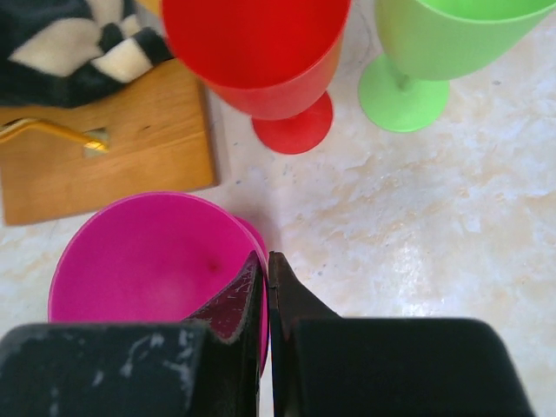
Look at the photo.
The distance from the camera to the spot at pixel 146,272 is 17 centimeters.
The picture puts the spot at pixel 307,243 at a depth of 30 centimeters.
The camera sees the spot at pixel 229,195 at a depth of 31 centimeters.
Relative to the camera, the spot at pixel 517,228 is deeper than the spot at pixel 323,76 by 11 centimeters.
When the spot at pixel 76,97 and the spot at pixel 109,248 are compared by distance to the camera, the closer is the spot at pixel 109,248.
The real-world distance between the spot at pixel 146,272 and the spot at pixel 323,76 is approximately 13 centimeters.
